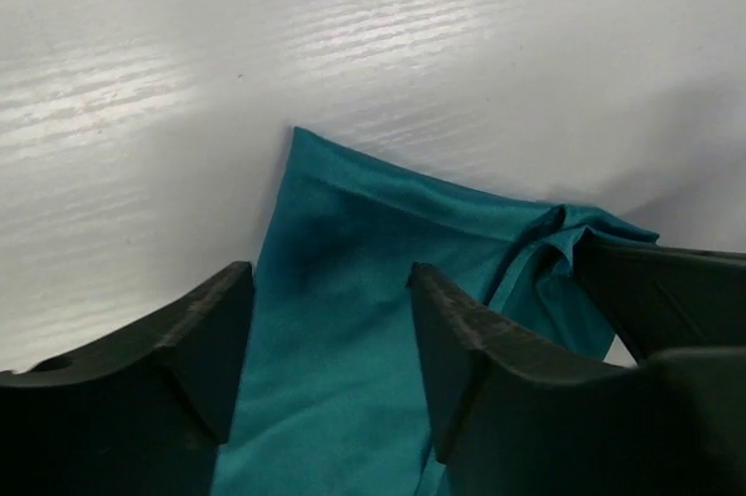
1. Fingertips to the cloth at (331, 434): how far?
About 4.0 inches.
